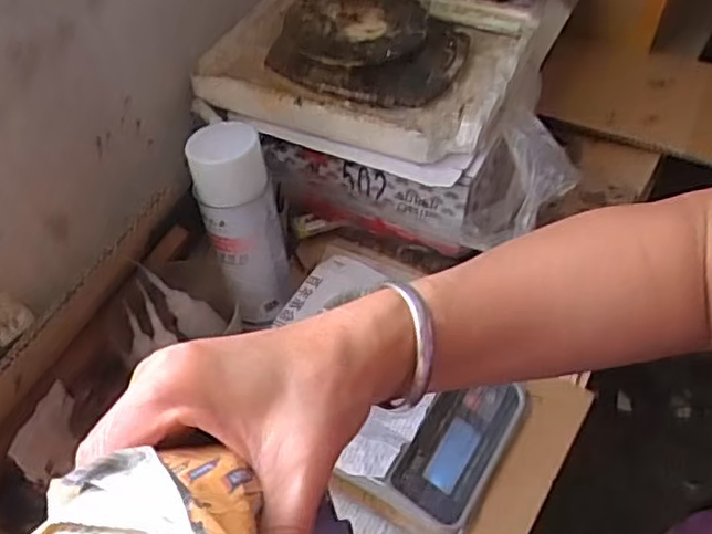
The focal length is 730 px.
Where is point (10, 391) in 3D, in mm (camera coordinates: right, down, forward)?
(-257, 93, 526)

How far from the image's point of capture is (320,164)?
745 mm

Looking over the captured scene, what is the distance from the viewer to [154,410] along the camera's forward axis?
25.2cm

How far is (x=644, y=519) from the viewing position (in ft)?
4.676

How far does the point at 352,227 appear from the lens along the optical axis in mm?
783

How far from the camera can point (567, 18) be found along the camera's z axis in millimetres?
964

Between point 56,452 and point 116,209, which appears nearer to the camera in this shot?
point 56,452

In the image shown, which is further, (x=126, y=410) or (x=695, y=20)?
(x=695, y=20)

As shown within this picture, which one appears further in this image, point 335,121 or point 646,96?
point 646,96

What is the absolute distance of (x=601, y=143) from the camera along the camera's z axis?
0.921 m

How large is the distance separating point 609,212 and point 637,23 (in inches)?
30.23

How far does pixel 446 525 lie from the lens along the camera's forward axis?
0.564 metres

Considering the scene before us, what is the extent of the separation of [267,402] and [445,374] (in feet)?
0.332

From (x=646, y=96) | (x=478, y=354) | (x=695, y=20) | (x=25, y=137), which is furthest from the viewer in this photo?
(x=695, y=20)

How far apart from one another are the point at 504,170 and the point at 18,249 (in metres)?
0.484

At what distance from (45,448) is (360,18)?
0.497 metres

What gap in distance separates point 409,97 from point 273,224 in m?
0.175

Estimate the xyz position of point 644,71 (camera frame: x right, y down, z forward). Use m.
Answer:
(0.392, -0.267, 1.042)

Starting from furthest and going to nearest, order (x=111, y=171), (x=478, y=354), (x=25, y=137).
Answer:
1. (x=111, y=171)
2. (x=25, y=137)
3. (x=478, y=354)

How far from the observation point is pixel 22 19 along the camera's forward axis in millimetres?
541

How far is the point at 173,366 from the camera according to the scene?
0.850 feet

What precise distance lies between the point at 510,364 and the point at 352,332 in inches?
3.54

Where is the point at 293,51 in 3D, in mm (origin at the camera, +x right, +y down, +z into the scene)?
(-61, -206, 708)
